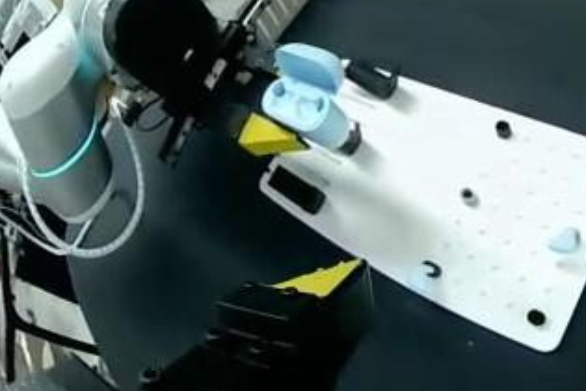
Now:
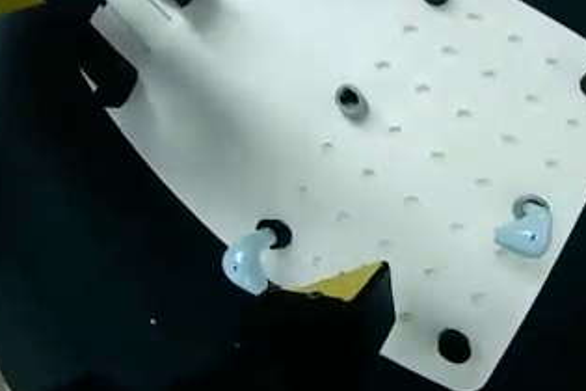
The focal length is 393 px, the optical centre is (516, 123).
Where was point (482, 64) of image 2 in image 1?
[536, 166]
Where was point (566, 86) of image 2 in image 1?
[584, 168]
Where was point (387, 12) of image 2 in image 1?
[479, 146]
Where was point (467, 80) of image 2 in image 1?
[529, 175]
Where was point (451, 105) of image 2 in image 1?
[523, 190]
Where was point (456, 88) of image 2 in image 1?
[523, 180]
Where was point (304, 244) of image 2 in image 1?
[448, 273]
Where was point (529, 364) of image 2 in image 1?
out of view
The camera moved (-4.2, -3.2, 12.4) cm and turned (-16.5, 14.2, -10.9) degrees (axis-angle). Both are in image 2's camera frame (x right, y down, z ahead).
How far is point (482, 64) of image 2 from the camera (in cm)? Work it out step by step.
Same point in image 1: (536, 166)
Lens distortion: small
With the camera's turn undone = (536, 166) rotated by (16.5, -14.2, 10.9) degrees = (439, 45)
Shift in x = 439 − 482 = -43 px
Pixels from centre = 439 − 516 = -77 px
Depth = (focal length × move right − pixels from centre × move ahead) / shift = (393 × (-4.2) − (-77) × 12.4) / (-43) = (-1650.6 − (-954.8)) / (-43) = -695.8 / (-43) = 16.2 cm
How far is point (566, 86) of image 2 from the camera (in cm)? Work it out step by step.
Same point in image 1: (584, 168)
Lens distortion: small
With the camera's turn undone = (584, 168) rotated by (16.5, -14.2, 10.9) degrees = (487, 57)
Shift in x = 487 − 566 = -79 px
Pixels from centre = 487 − 516 = -29 px
Depth = (focal length × move right − pixels from centre × move ahead) / shift = (393 × (-4.2) − (-29) × 12.4) / (-79) = (-1650.6 − (-359.6)) / (-79) = -1291 / (-79) = 16.3 cm
